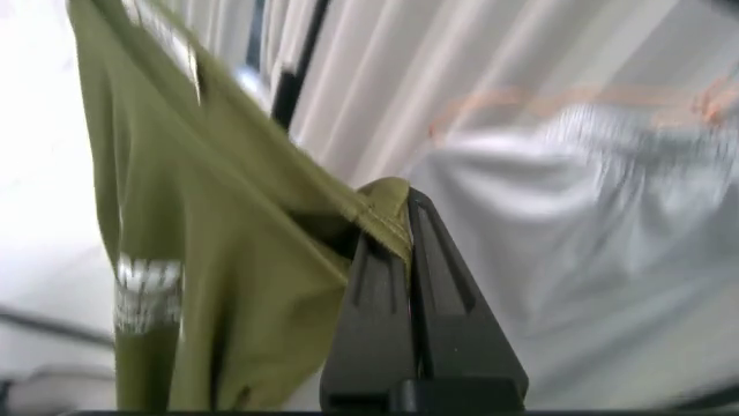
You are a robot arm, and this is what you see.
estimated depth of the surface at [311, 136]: 1.59 m.
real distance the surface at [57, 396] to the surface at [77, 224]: 0.61 m.
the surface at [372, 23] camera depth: 1.23 m.
